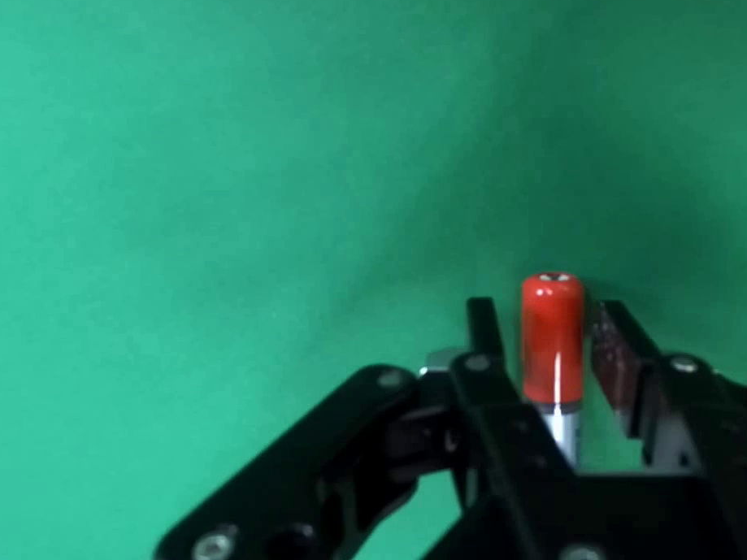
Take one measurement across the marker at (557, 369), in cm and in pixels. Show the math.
True size ~ 1.7 cm
Edges: (522, 369), (583, 370)
Apparent size = sqrt((583 - 522)**2 + (370 - 369)**2) = 61 px
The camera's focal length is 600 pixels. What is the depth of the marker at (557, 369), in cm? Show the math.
Depth = focal length * true size / apparent size = 600 * 1.7 / 61 = 16.7 cm
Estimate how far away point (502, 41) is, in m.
0.168
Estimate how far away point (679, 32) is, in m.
0.163
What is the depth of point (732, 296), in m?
0.180
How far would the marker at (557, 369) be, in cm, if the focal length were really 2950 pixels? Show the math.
Depth = focal length * true size / apparent size = 2950 * 1.7 / 61 = 82.2 cm
